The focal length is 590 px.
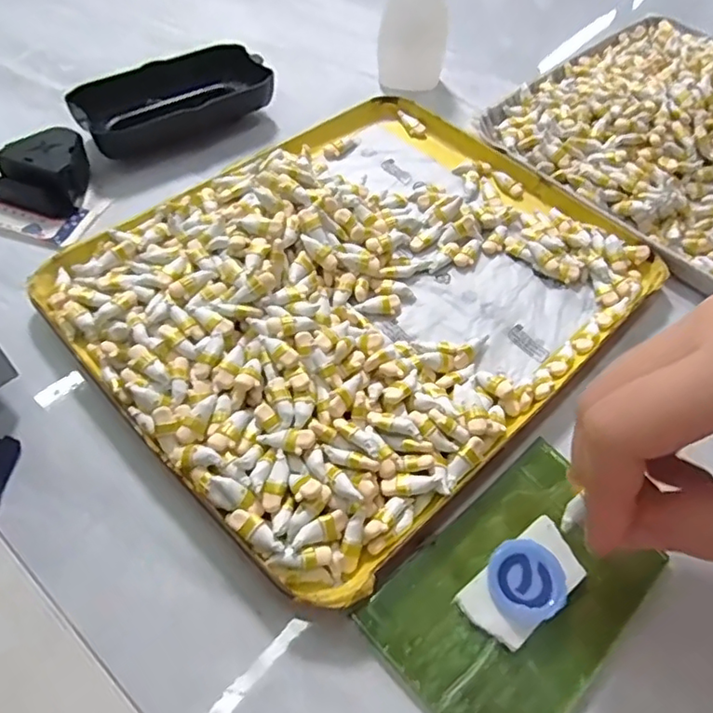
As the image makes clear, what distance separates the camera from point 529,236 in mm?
303

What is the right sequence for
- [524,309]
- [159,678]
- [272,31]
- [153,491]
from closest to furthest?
[159,678], [153,491], [524,309], [272,31]

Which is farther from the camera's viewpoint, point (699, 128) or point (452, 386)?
point (699, 128)

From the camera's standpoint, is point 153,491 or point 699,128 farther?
point 699,128

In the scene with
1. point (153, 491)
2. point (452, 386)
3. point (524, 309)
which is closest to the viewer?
point (153, 491)

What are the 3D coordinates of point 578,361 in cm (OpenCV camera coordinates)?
(9.9, 0.2, 26.0)

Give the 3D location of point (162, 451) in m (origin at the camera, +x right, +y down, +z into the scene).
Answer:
(-0.073, 0.036, 0.222)

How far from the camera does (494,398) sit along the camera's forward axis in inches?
9.70

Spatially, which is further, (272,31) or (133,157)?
(272,31)

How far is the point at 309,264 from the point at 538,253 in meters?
0.12

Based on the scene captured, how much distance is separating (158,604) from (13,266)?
0.586 feet

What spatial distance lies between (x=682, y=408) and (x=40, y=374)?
0.24 meters

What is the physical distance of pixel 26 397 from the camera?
24.1 cm

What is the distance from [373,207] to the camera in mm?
310

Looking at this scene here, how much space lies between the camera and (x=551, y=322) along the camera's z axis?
280 millimetres

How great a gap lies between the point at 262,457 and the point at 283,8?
379 mm

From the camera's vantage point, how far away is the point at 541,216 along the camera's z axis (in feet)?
1.03

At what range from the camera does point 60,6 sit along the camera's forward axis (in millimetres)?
419

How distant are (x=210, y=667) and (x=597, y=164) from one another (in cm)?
30.8

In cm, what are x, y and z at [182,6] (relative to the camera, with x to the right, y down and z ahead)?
(-12.8, -25.8, 43.2)

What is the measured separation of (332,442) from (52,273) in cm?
15.4

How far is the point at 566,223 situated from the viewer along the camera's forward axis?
31.2 cm

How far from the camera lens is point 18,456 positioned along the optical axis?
0.23 meters
